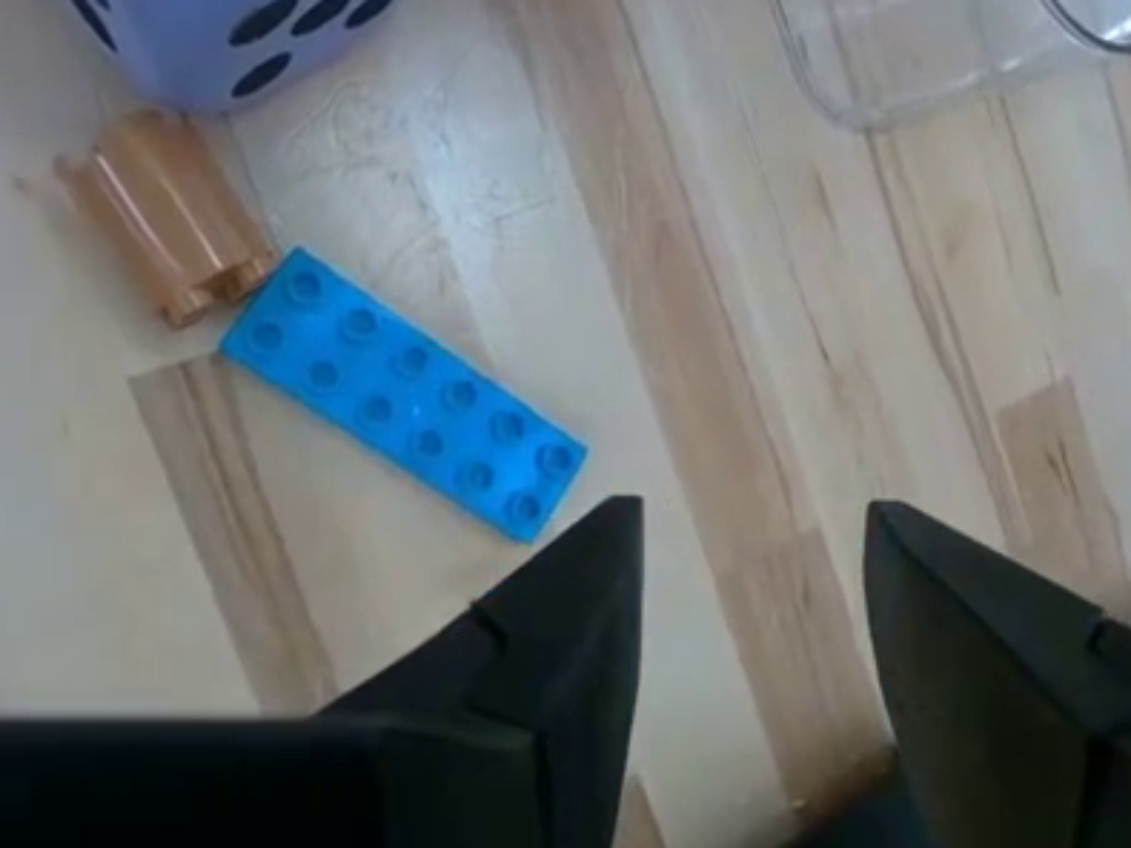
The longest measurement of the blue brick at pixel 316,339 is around 9.6 cm.
